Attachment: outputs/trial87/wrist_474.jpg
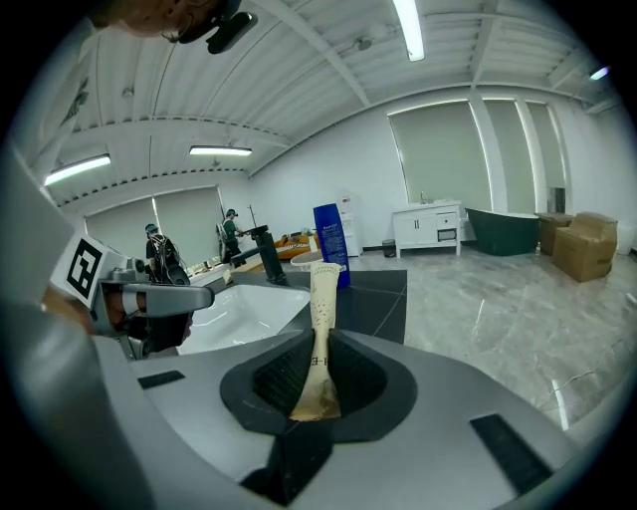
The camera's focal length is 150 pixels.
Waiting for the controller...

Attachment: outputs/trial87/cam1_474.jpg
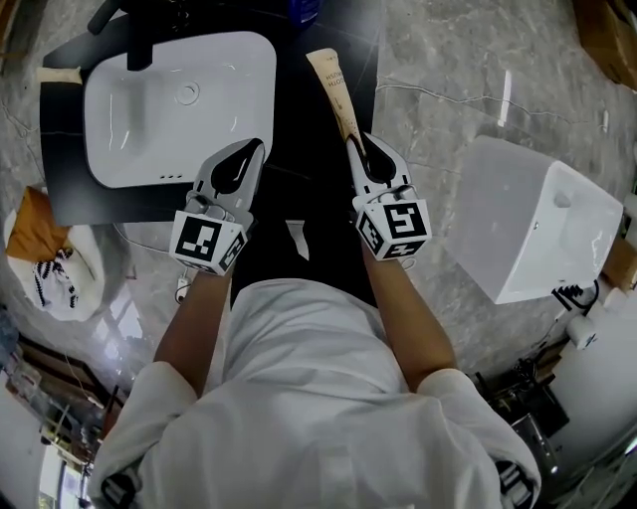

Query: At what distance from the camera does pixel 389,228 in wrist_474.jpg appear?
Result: approx. 2.71 m
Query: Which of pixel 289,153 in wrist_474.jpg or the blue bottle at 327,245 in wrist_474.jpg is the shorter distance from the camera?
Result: the blue bottle at 327,245 in wrist_474.jpg
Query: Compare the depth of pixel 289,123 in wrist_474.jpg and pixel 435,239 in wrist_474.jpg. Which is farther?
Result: pixel 289,123 in wrist_474.jpg
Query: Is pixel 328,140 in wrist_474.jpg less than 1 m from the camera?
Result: no
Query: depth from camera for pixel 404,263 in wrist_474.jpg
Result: approx. 2.09 m
